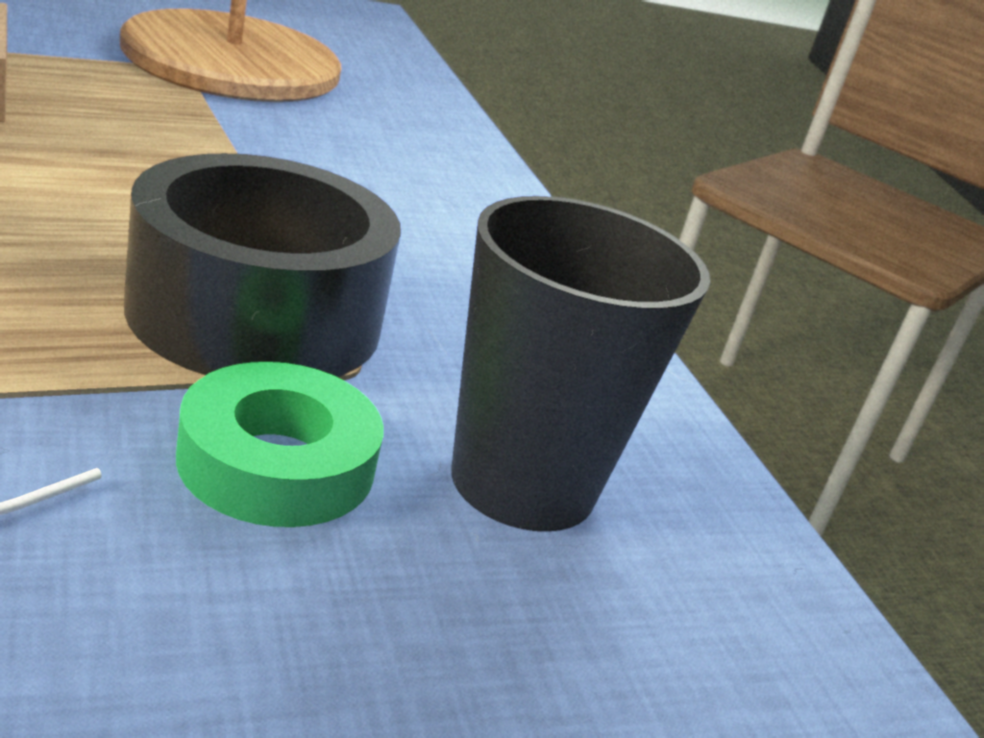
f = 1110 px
**Question:** Next: the cup @ (563, 353) or the spot at pixel (799, 386), which is closer to the camera?
**Answer:** The cup @ (563, 353).

**Question:** Camera-to-spot at pixel (700, 318) range? Roughly is fine.
**Answer:** 242 centimeters.

**Question:** How distant is the cup @ (563, 353) from the spot at pixel (191, 418)? Roughly is fine.
**Answer:** 12 centimeters.

